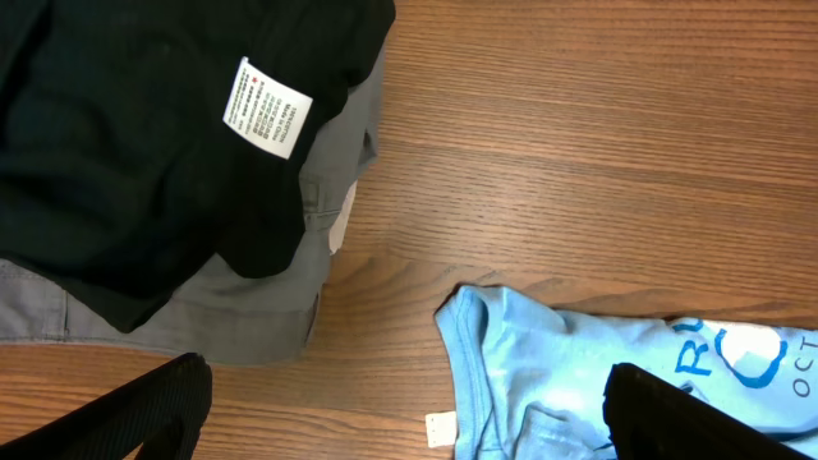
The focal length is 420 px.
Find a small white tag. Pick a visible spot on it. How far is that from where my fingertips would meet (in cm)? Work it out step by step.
Where the fingertips would meet: pixel (406, 377), depth ≈ 9.5 cm
Small white tag: pixel (269, 107), depth ≈ 15.3 cm
Forward = object depth - fingertip depth = 15.3 - 9.5 = 5.8 cm
Right of the fingertips ≈ -5.1 cm
Down from the fingertips ≈ -7.9 cm
Distance = √(forward² + right² + down²) = √(5.8² + (-5.1)² + (-7.9)²) = 11.0 cm
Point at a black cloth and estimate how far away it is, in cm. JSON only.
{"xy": [141, 191], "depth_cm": 17.1}
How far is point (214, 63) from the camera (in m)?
0.157
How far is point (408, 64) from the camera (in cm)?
31.4
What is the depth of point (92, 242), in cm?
16.6
